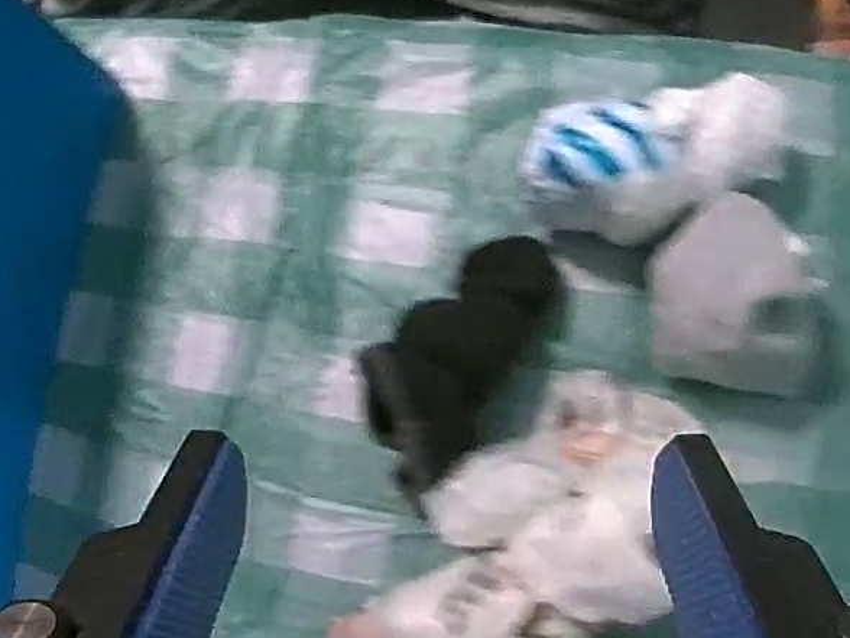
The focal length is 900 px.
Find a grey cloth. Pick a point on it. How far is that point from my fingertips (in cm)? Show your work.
Where the fingertips would meet: pixel (454, 479), depth ~ 12.9 cm
Grey cloth: pixel (737, 297), depth ~ 25.4 cm
Ahead = object depth - fingertip depth = 25.4 - 12.9 = 12.5 cm
Right of the fingertips ~ 8.5 cm
Down from the fingertips ~ -1.8 cm
Straight-line distance = sqrt(ahead**2 + right**2 + down**2) = sqrt(12.5**2 + 8.5**2 + (-1.8)**2) = 15.2 cm
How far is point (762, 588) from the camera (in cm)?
8.3
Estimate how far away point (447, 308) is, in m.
0.288
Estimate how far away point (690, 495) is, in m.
0.105
